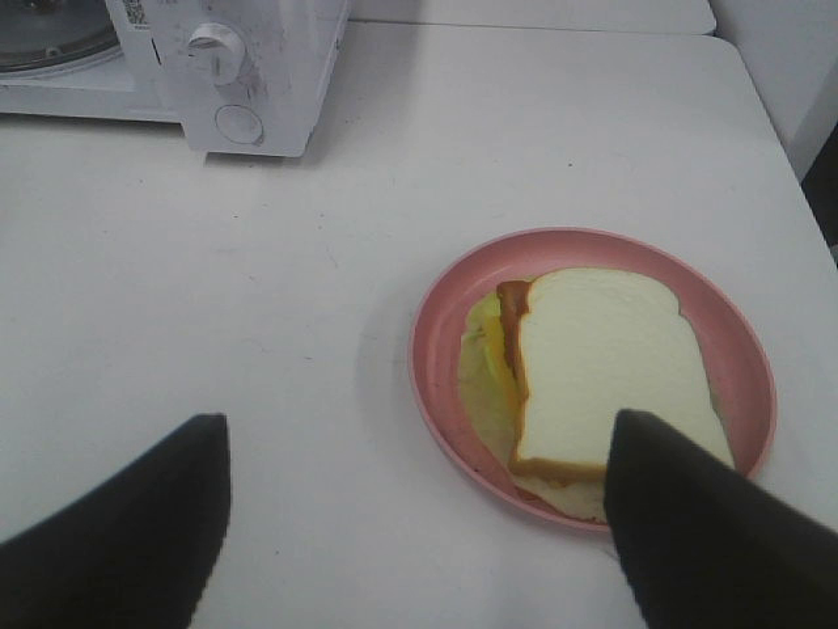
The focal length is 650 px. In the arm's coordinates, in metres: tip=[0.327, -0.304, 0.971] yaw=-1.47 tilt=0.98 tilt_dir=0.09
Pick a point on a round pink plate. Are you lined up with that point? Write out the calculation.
Round pink plate: at (445, 329)
Going straight down, the gripper lands: below the picture
Gap right in the picture: about 0.027 m
Gap up in the picture: about 0.180 m
Picture right, in the arm's axes = (cos(yaw), sin(yaw)) = (cos(-1.47), sin(-1.47)) = (0.101, -0.995)
Picture up, in the arm's axes = (-sin(yaw), cos(yaw)) = (0.995, 0.101)
Move = gap right * picture right + gap up * picture up = 0.027 * (0.101, -0.995) + 0.180 * (0.995, 0.101) = (0.182, -0.009) m
New position = tip + move = (0.327, -0.304) + (0.182, -0.009) = (0.509, -0.313) m
Distance to move = sqrt(0.182^2 + (-0.009)^2) = 0.182 m
Lined up (within 0.02 m)? 0.182 >= 0.02, so no
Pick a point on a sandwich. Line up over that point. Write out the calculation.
Sandwich: at (596, 368)
Going straight down, the gripper lands: below the picture
Gap right in the picture: about 0.104 m
Gap up in the picture: about 0.127 m
Picture right, in the arm's axes = (cos(yaw), sin(yaw)) = (cos(-1.47), sin(-1.47)) = (0.101, -0.995)
Picture up, in the arm's axes = (-sin(yaw), cos(yaw)) = (0.995, 0.101)
Move = gap right * picture right + gap up * picture up = 0.104 * (0.101, -0.995) + 0.127 * (0.995, 0.101) = (0.137, -0.091) m
New position = tip + move = (0.327, -0.304) + (0.137, -0.091) = (0.464, -0.395) m
Distance to move = sqrt(0.137^2 + (-0.091)^2) = 0.164 m
Lined up before the move (within 0.02 m)? 0.164 >= 0.02, so no
